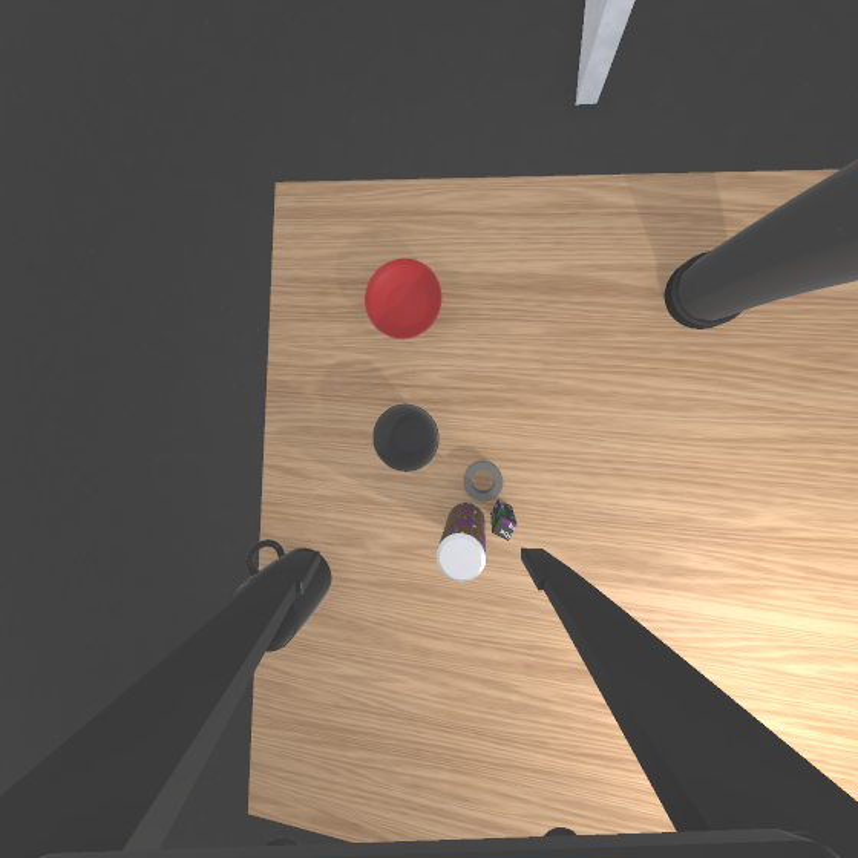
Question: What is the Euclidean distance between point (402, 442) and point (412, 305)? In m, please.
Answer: 0.196 m.

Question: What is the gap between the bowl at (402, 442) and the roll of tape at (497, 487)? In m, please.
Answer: 0.053 m.

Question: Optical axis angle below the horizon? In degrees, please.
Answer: 81°.

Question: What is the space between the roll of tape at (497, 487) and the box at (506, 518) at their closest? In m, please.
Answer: 0.008 m.

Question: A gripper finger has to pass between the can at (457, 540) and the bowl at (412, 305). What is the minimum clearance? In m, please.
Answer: 0.242 m.

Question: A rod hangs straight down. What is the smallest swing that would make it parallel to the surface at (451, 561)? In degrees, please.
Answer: 89°.

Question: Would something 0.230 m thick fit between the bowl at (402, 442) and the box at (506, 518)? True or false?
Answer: False.

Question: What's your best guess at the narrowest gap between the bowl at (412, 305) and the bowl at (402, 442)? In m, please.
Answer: 0.092 m.

